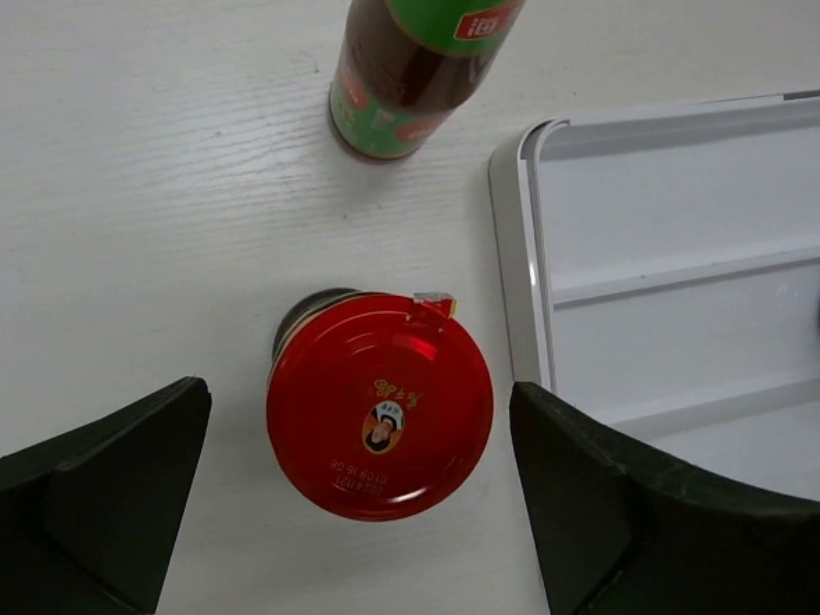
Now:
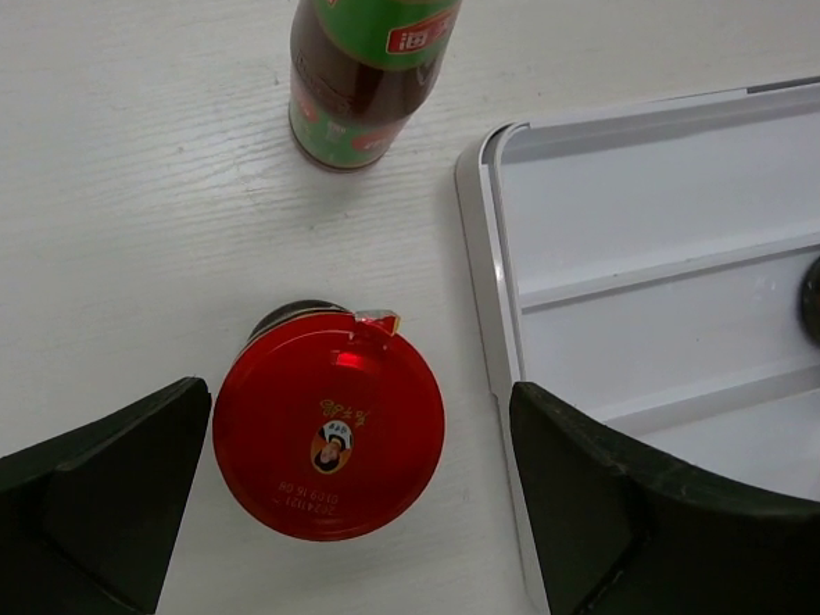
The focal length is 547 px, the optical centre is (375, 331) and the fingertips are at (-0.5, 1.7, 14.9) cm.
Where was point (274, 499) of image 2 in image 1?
[324, 477]
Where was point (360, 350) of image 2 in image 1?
[415, 332]
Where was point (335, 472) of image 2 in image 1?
[385, 452]
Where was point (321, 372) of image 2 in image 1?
[375, 353]
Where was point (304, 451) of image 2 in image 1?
[356, 431]
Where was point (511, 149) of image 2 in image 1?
[549, 145]
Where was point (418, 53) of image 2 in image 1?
[482, 41]
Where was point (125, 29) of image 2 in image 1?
[169, 12]
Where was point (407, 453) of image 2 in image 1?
[456, 435]
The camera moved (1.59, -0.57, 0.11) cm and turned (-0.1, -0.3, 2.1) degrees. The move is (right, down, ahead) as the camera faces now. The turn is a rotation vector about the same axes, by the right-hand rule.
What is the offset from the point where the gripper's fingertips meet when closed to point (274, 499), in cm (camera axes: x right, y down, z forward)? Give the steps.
In image 1: (324, 477)
Lens distortion: small
Corrected for the turn = (324, 477) rotated by (0.1, 0.3, -2.1) degrees = (332, 478)
Parallax in x = 332 - 274 = 58 px
Pixels from centre = 332 - 375 = -43 px
Depth = (focal length * move right - pixels from centre * move ahead) / parallax = (547 * 1.59 - (-43) * 0.11) / 58 = (869.73 - (-4.73)) / 58 = 874.46 / 58 = 15.1 cm
Right of the camera = (x - centre x) * depth / focal length = (274 - 375) * 15.1 / 547 = -2.8 cm
Down from the camera = (y - centre y) * depth / focal length = (499 - 331) * 15.1 / 547 = 4.6 cm
Offset = (right, down, depth) - fingertips = (-2.8, 4.6, 15.1) - (-0.5, 1.7, 14.9) = (-2.3, 2.9, 0.2) cm
Would the fingertips close on that exact spot? no
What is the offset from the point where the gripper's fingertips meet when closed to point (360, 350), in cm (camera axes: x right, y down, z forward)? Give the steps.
In image 1: (415, 332)
Lens distortion: small
Corrected for the turn = (415, 332) rotated by (0.1, 0.3, -2.1) degrees = (418, 330)
Parallax in x = 418 - 360 = 58 px
Pixels from centre = 418 - 375 = 43 px
Depth = (focal length * move right - pixels from centre * move ahead) / parallax = (547 * 1.59 - 43 * 0.11) / 58 = (869.73 - 4.73) / 58 = 865 / 58 = 14.9 cm
Right of the camera = (x - centre x) * depth / focal length = (360 - 375) * 14.9 / 547 = -0.4 cm
Down from the camera = (y - centre y) * depth / focal length = (350 - 331) * 14.9 / 547 = 0.5 cm
Offset = (right, down, depth) - fingertips = (-0.4, 0.5, 14.9) - (-0.5, 1.7, 14.9) = (0.1, -1.2, 0.0) cm
Would the fingertips close on that exact spot? maybe
